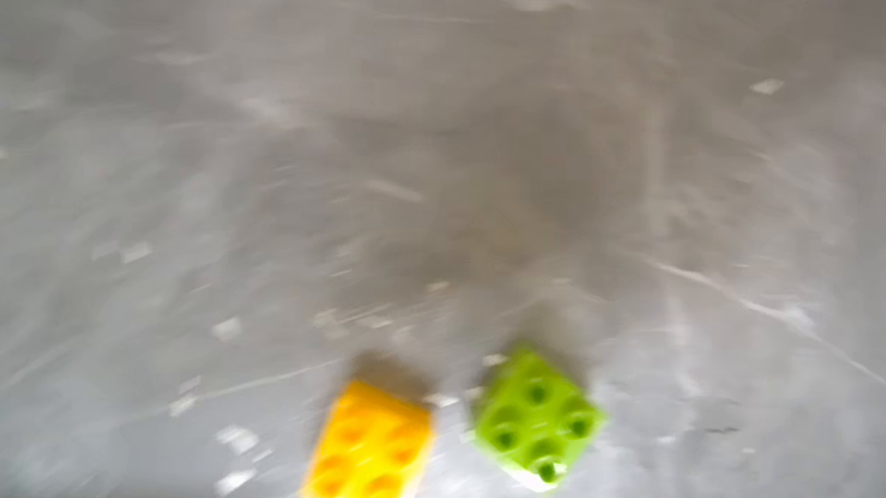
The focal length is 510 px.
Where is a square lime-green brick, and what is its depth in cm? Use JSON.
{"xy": [539, 423], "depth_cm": 16.2}
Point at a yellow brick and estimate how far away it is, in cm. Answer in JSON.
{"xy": [367, 464], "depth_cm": 15.9}
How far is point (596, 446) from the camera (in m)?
0.186
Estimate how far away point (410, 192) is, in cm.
17.8
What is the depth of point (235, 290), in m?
0.176
